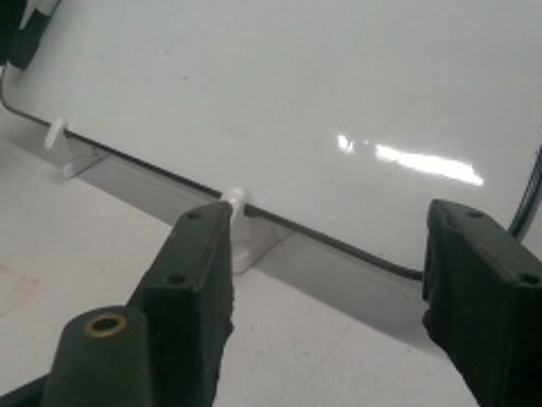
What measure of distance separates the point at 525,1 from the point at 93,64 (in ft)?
0.823

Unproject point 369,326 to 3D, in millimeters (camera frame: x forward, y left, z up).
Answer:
(188, -38, -48)

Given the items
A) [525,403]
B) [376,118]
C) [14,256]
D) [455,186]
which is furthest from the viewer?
[14,256]

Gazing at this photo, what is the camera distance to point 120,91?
0.951 feet

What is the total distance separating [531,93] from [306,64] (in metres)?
0.092

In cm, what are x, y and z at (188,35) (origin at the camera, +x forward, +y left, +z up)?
(26.2, 4.3, 8.9)

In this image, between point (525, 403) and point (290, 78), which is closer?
point (525, 403)

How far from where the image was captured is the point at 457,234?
0.286ft

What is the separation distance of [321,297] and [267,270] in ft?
0.103

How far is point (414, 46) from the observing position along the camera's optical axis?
0.181 meters

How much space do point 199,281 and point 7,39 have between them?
0.620 meters

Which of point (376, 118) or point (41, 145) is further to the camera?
point (41, 145)

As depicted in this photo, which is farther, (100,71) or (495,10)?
(100,71)

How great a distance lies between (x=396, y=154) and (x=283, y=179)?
50mm

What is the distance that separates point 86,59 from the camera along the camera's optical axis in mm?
321

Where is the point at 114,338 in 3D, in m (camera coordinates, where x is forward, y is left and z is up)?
(0.067, 0.021, -0.018)

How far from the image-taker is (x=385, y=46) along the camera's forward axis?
0.188 m

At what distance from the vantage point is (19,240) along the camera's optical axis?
291 mm

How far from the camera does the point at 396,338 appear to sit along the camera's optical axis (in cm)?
18.1

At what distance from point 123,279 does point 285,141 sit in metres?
0.107

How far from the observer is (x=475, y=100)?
0.535ft

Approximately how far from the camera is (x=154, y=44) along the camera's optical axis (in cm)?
27.9

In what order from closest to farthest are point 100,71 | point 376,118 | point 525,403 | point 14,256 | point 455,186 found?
point 525,403
point 455,186
point 376,118
point 14,256
point 100,71
